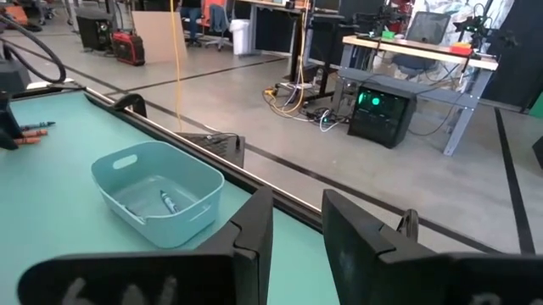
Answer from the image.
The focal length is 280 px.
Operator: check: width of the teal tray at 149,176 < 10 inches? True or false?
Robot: True
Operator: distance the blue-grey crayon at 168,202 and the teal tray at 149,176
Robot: Looks like 6.5 centimetres.
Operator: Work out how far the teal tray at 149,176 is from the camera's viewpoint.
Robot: Close to 40.1 centimetres.
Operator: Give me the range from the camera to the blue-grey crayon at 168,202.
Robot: I'd say 36.3 centimetres.
